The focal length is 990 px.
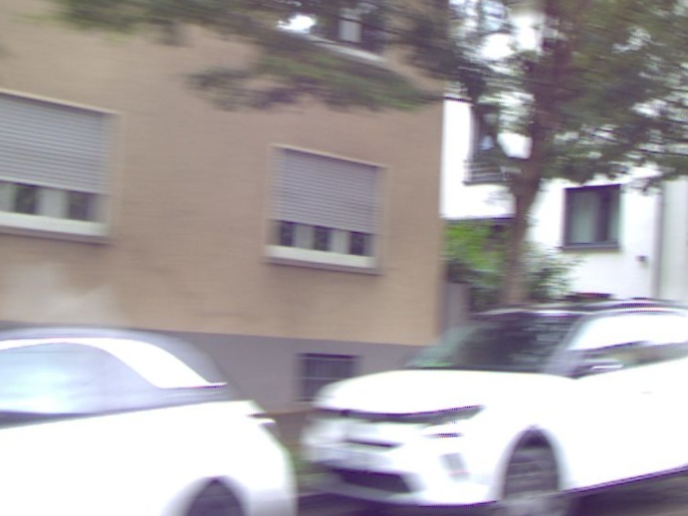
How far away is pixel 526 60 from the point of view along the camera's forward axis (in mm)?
11429

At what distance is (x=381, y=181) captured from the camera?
49.0ft

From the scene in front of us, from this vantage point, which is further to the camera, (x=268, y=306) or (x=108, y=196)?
(x=268, y=306)

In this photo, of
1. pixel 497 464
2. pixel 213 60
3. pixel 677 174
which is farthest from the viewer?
pixel 677 174

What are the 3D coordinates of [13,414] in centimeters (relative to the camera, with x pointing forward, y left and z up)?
(493, 171, -78)

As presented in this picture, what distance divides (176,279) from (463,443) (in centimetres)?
682

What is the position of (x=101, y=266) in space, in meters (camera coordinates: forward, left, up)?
(11.86, 2.98, -0.10)

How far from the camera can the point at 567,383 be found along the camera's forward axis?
7172 millimetres

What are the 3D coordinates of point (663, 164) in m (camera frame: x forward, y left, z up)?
(16.18, -4.90, 1.40)

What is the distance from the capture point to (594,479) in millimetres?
7510

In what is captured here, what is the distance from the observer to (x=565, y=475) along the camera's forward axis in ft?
23.4

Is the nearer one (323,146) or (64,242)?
(64,242)

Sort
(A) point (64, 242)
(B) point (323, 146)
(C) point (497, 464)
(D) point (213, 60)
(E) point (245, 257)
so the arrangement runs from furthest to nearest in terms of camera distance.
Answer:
1. (B) point (323, 146)
2. (E) point (245, 257)
3. (A) point (64, 242)
4. (D) point (213, 60)
5. (C) point (497, 464)

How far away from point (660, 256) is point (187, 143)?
1075 cm

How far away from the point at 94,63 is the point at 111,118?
67cm

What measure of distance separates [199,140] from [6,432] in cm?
844

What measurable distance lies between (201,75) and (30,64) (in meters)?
2.14

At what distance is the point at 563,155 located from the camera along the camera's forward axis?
17403mm

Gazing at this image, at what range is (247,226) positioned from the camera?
1331 cm

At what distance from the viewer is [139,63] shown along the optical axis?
40.2 ft

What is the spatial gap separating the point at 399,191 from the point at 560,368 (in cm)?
832

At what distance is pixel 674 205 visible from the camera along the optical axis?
19.6 m

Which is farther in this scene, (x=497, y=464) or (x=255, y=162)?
(x=255, y=162)
